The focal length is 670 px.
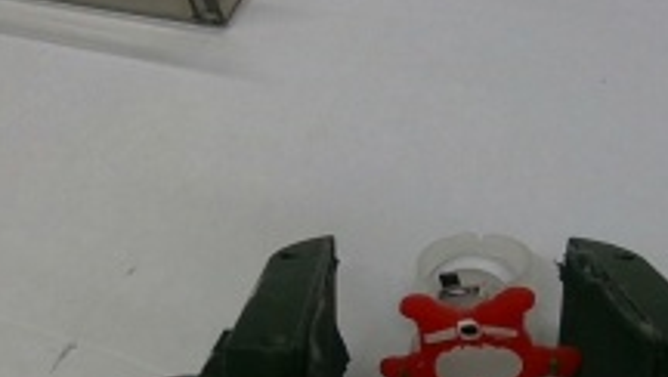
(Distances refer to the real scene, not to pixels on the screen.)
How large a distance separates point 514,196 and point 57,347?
8.9 centimetres

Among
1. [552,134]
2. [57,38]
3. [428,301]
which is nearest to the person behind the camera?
[428,301]

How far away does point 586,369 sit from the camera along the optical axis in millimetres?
78

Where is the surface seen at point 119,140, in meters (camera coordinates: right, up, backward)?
(-0.046, 0.010, -0.153)

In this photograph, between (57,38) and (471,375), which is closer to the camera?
(471,375)

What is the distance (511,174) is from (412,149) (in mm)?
21

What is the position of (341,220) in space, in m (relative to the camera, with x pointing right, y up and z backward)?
(0.002, -0.006, -0.130)

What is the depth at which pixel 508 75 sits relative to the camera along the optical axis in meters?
0.148

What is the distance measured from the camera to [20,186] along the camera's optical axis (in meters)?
0.149

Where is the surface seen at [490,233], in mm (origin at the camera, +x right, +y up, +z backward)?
(29, -8, -122)

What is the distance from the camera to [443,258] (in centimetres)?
11.0

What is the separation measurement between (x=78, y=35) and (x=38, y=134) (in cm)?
3.3

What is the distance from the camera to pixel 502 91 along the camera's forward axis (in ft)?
0.477

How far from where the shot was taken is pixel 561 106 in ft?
0.459

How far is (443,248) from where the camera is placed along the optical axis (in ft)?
0.390

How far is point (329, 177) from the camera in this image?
0.451 feet

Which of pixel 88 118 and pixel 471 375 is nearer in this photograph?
pixel 471 375

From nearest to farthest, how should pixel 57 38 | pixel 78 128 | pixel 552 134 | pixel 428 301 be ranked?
pixel 428 301 → pixel 552 134 → pixel 78 128 → pixel 57 38

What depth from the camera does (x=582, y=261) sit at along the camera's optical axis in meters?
0.085

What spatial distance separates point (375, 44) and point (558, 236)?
6.6cm

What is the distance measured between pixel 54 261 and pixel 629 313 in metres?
0.109

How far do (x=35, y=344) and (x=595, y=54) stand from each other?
128 millimetres

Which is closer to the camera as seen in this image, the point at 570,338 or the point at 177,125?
the point at 570,338
